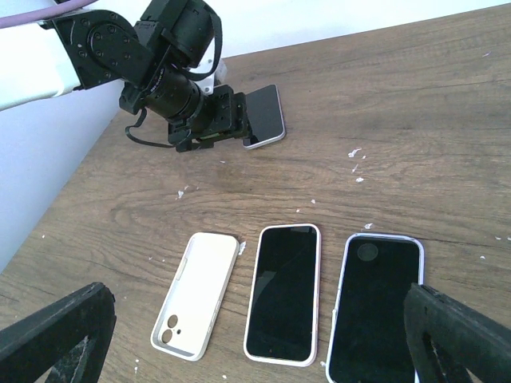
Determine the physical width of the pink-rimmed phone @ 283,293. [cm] 7.6 cm
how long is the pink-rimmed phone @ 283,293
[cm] 15.1 cm
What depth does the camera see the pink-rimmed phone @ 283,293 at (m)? 0.337 m
